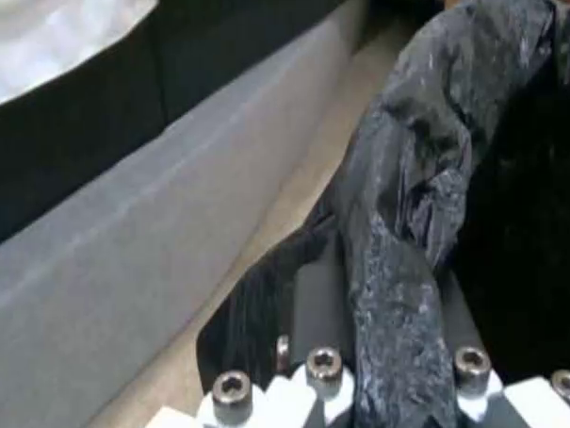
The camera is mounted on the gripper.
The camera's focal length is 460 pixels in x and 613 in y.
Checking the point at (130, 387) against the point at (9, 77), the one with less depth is the point at (9, 77).
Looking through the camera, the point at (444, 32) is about one hundred forty-one millimetres away.
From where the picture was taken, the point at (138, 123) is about four hundred fifty-nine millimetres away.
